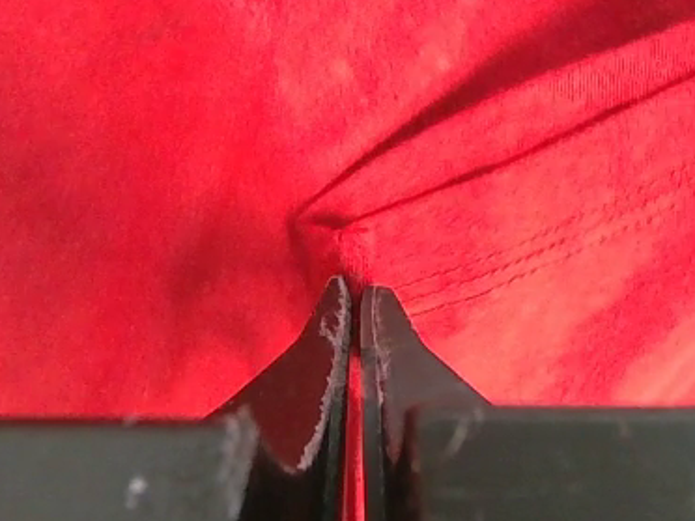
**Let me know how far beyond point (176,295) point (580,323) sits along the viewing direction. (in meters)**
0.035 m

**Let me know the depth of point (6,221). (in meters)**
0.128 m

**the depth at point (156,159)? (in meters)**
0.134 m

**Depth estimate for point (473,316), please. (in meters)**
0.168 m

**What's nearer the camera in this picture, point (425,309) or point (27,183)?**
Point (27,183)

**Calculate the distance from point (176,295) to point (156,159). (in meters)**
0.028 m

